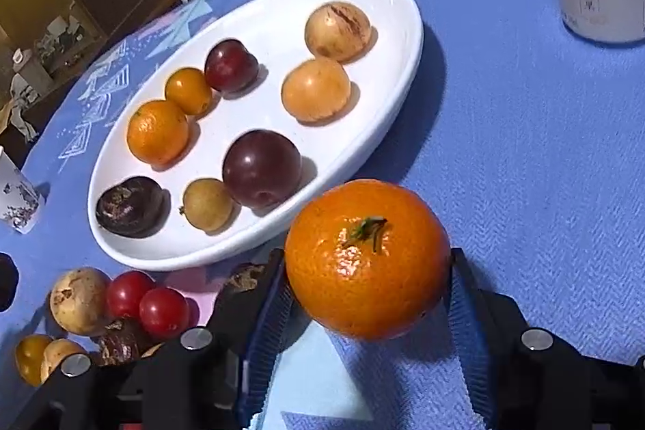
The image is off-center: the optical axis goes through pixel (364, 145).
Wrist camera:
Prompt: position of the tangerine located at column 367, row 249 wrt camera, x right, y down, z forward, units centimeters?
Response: (0.0, 2.3, 10.0)

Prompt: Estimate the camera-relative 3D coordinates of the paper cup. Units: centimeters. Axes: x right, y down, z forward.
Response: (-37.8, 4.4, 33.0)

